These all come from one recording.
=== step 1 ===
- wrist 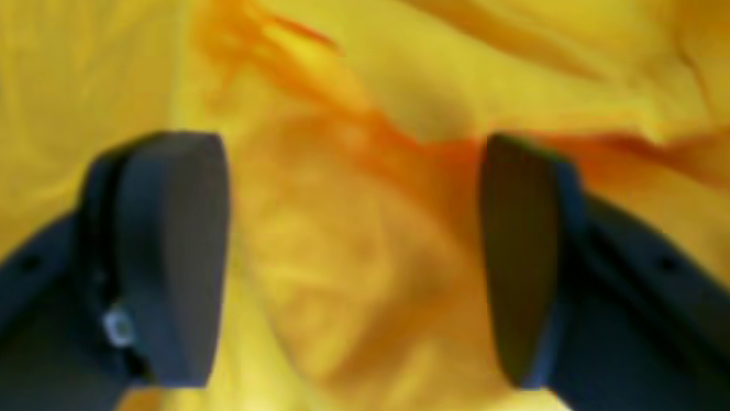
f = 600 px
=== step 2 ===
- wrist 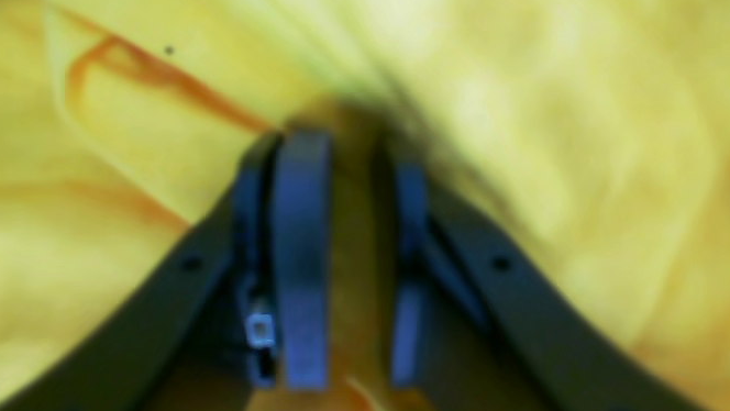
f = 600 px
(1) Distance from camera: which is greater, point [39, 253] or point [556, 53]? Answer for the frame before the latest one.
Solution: point [556, 53]
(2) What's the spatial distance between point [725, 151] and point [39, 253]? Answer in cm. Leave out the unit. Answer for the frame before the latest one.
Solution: 17.1
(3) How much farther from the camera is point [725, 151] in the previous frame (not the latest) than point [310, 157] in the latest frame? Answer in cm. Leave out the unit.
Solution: 7.3
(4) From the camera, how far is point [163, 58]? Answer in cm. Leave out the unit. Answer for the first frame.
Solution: 23.5
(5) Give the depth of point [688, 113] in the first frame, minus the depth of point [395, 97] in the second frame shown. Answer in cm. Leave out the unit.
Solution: 6.4
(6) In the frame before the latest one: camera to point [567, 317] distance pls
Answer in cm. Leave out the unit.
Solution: 8.8
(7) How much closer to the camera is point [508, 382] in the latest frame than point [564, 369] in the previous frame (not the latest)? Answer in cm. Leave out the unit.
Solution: 2.1
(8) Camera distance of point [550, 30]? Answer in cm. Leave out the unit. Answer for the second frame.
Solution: 10.4
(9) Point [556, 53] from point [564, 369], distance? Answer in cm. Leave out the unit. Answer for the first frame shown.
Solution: 11.7
